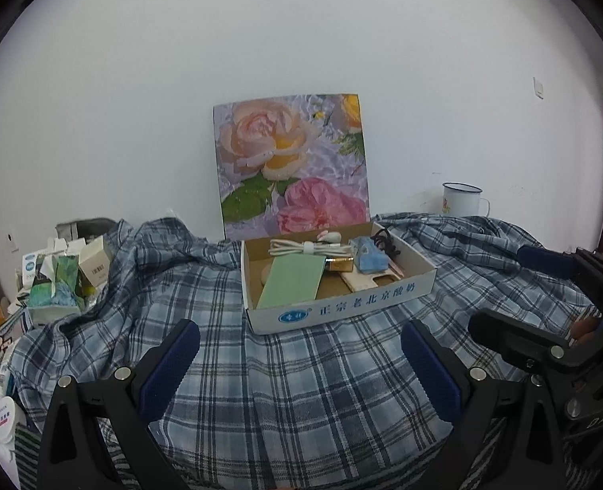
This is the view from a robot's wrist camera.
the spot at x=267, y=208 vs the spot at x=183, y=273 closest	spot at x=183, y=273
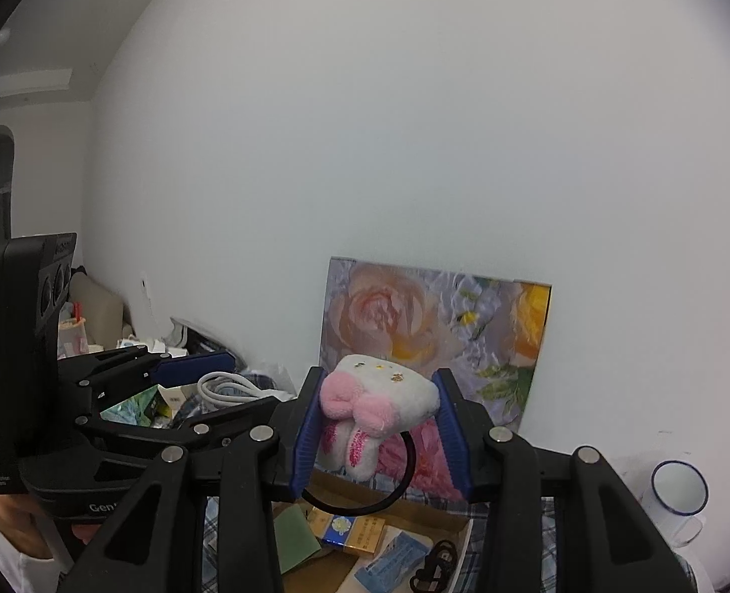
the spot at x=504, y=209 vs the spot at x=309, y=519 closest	spot at x=309, y=519
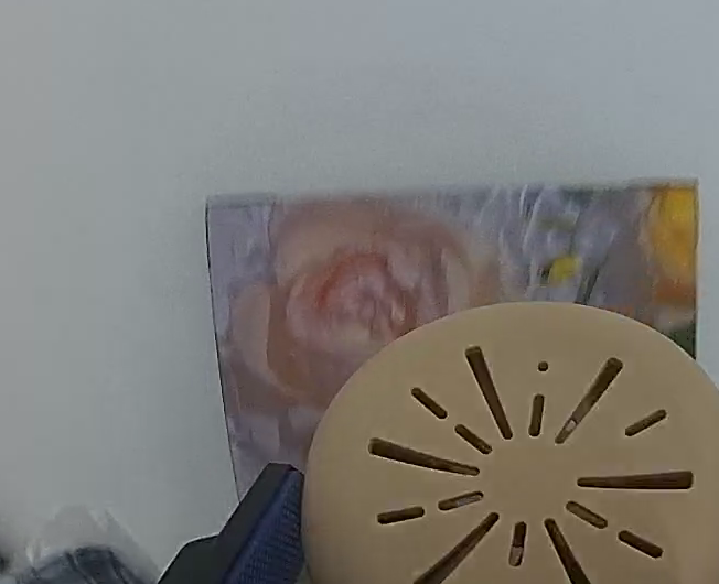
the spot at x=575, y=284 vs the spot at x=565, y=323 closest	spot at x=565, y=323
